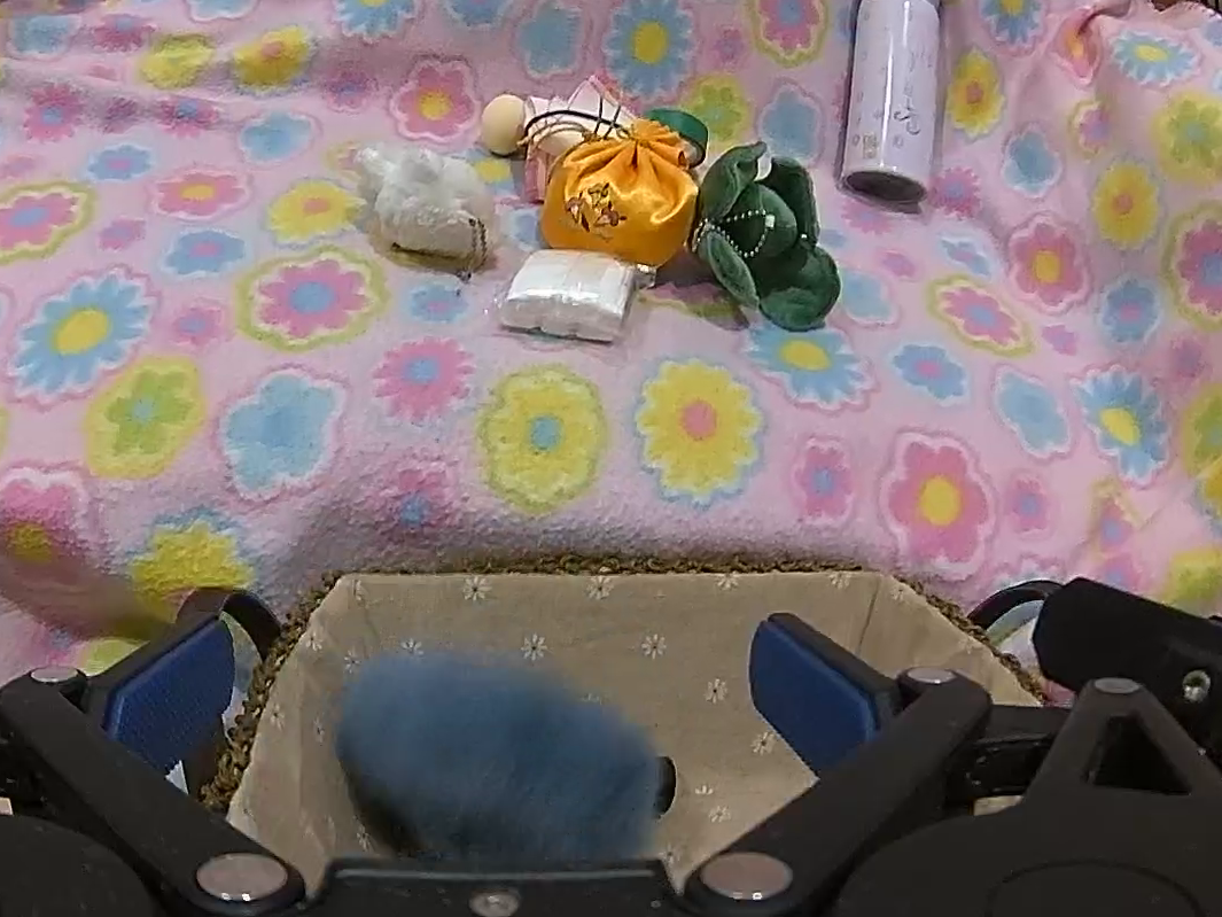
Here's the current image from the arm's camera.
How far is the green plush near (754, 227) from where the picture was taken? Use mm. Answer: roughly 382 millimetres
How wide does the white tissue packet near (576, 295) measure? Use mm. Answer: roughly 51 millimetres
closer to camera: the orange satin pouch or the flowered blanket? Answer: the flowered blanket
